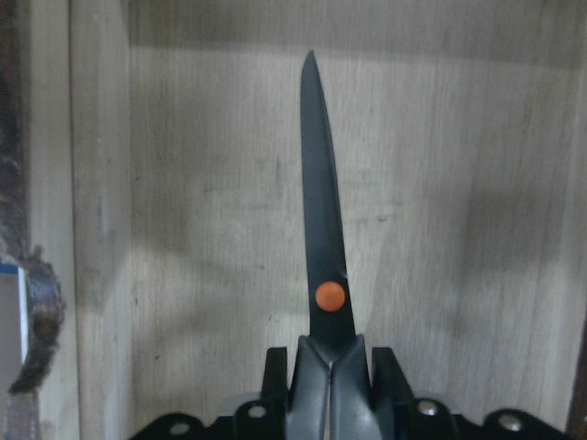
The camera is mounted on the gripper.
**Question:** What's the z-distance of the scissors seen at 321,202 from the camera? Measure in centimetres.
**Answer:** 13.7 cm.

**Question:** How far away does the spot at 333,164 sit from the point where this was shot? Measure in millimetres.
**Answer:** 136 mm.

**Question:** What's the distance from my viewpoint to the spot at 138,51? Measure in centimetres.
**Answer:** 18.4 cm.

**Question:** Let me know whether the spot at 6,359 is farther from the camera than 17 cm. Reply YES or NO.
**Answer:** YES.

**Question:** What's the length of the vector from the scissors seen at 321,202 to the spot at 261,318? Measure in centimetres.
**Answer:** 9.0 cm.

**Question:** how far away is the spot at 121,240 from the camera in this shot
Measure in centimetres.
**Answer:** 18.0 cm.

